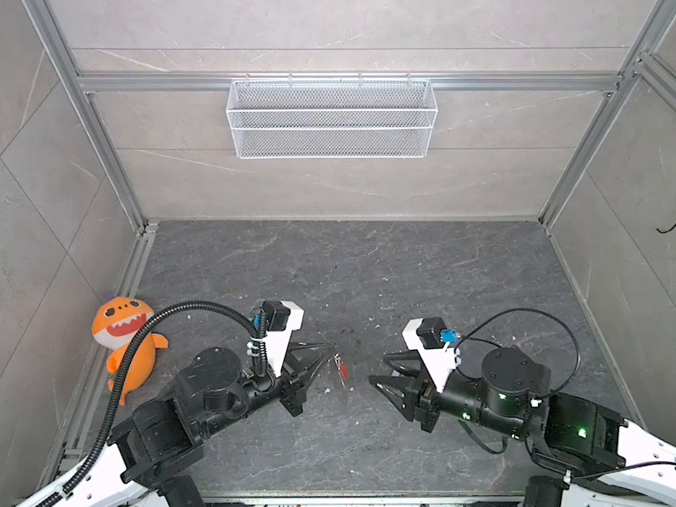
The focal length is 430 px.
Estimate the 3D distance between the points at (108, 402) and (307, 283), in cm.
66.3
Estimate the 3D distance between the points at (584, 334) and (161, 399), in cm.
94.2
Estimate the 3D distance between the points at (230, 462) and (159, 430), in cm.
39.2
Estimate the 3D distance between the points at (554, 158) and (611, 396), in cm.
58.7
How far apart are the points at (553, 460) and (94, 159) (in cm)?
111.3
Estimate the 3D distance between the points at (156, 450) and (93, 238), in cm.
70.6
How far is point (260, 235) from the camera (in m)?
1.193
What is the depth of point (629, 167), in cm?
96.3
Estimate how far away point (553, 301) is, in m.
1.058
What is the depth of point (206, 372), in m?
0.469
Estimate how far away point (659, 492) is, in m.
0.459
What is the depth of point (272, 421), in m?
0.871
